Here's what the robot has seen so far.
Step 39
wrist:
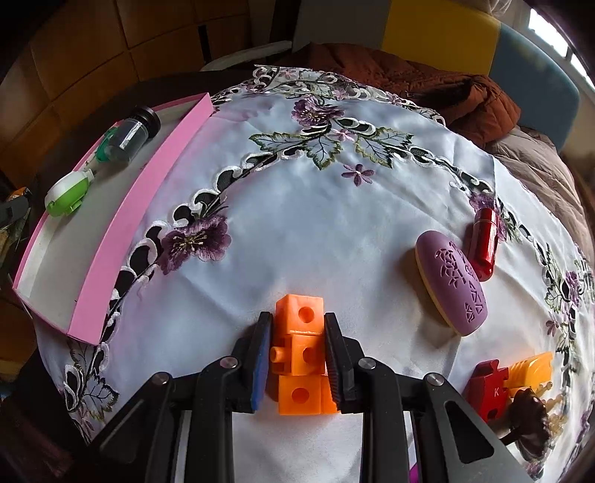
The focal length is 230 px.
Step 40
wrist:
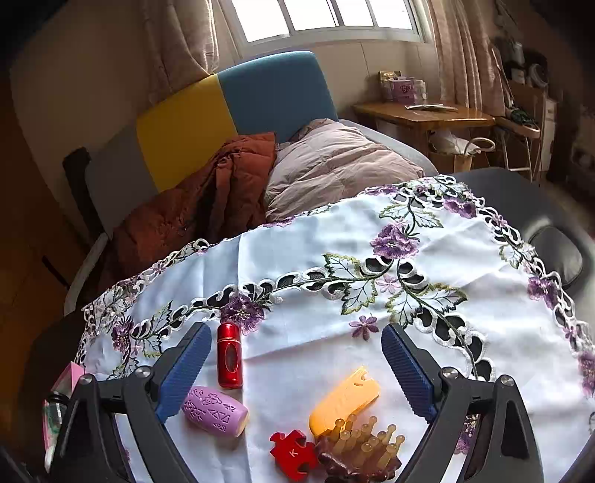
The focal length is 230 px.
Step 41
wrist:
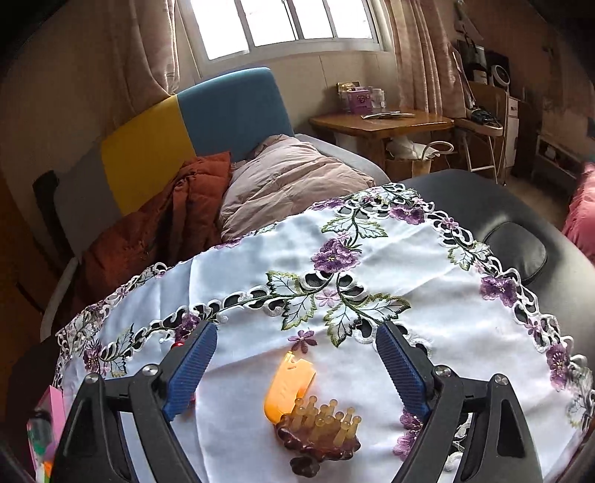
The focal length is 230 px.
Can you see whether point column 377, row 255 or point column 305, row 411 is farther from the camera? Point column 377, row 255.
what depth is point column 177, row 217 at Approximately 515 mm.
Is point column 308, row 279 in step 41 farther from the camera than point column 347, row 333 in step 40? Yep.
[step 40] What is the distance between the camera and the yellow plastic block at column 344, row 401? Approximately 150 mm.
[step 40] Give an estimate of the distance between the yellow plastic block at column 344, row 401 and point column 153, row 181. Approximately 931 mm.
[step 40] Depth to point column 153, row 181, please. Approximately 732 mm.
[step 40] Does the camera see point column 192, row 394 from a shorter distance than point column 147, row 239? Yep.
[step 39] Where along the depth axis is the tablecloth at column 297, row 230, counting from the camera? Approximately 154 mm.
